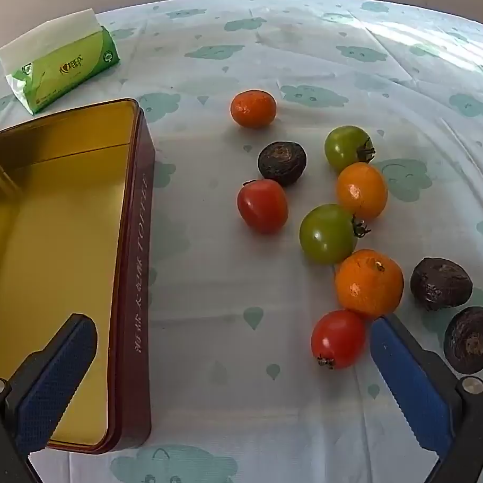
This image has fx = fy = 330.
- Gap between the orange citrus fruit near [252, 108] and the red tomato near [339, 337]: 7 inches
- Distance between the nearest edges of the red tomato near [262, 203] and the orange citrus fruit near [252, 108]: 3 inches
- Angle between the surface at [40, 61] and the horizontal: 56°
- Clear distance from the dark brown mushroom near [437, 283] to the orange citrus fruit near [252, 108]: 6 inches
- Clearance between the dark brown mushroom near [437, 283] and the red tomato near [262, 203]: 3 inches
